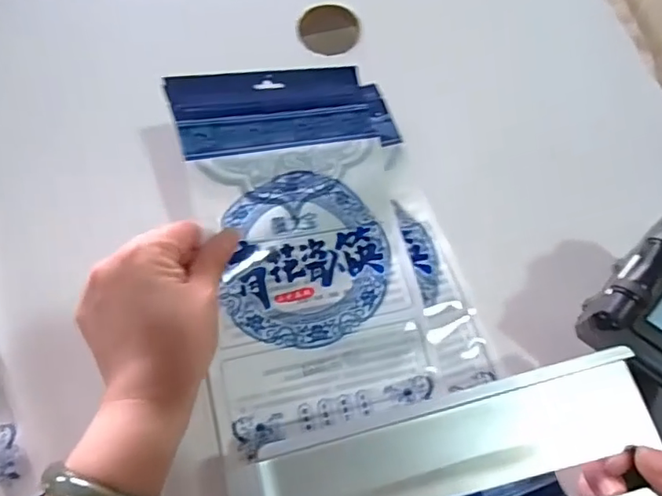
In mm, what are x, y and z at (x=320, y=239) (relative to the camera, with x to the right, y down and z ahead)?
(-7, -6, 399)

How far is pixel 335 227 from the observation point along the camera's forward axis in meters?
0.40

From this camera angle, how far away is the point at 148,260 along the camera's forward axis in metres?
0.31

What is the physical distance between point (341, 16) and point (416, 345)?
29.3 centimetres

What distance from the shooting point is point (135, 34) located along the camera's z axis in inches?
19.61

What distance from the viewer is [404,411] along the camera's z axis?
0.36m

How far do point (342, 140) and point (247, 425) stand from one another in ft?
0.69

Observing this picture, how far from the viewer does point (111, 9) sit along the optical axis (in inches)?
19.05

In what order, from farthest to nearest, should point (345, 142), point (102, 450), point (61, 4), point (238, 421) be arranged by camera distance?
point (61, 4) → point (345, 142) → point (238, 421) → point (102, 450)

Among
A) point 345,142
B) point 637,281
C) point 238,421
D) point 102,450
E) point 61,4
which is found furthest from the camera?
point 61,4

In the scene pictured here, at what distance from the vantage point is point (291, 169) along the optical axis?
381 mm

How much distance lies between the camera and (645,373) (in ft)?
1.03

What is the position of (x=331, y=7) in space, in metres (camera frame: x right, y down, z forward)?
(0.000, -0.212, 0.488)

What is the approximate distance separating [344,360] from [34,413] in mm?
202

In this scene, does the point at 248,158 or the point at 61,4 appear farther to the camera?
the point at 61,4

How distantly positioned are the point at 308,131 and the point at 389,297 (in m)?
0.13

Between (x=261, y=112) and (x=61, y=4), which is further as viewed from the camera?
(x=61, y=4)

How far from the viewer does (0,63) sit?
1.452 ft

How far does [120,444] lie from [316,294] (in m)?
0.16

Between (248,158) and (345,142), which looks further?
(345,142)

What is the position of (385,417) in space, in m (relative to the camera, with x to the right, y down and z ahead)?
(0.036, 0.110, 0.363)

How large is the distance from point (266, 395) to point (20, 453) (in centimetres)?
15.3

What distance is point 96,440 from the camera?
280mm
